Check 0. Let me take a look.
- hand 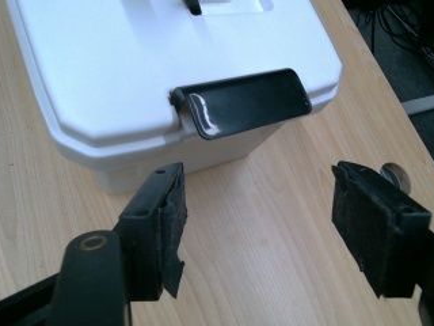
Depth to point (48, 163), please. Roughly 25.9 centimeters.
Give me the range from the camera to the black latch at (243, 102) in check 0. The camera is 14.9 centimeters from the black latch at (243, 102) in check 0.
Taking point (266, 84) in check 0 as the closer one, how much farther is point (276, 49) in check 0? Just about 2.8 centimeters.
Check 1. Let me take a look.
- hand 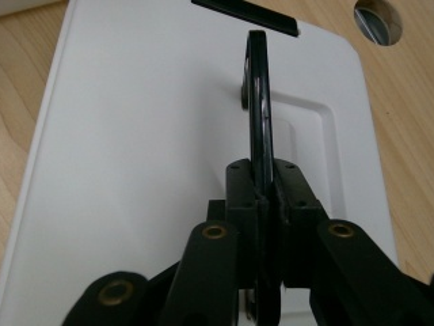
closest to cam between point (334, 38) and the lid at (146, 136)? The lid at (146, 136) is in front.
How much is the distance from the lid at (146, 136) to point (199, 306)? It's about 14.3 centimeters.
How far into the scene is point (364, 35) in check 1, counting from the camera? Estimated at 24.6 centimeters.
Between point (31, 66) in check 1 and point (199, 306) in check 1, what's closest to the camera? point (199, 306) in check 1
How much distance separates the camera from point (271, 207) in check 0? I'd estimate 30.4 centimeters.
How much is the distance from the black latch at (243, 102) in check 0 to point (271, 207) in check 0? Roughly 17.8 centimeters.
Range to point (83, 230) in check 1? That's 15.7 centimeters.
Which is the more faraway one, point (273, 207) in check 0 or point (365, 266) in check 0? Point (273, 207) in check 0, it's more distant.
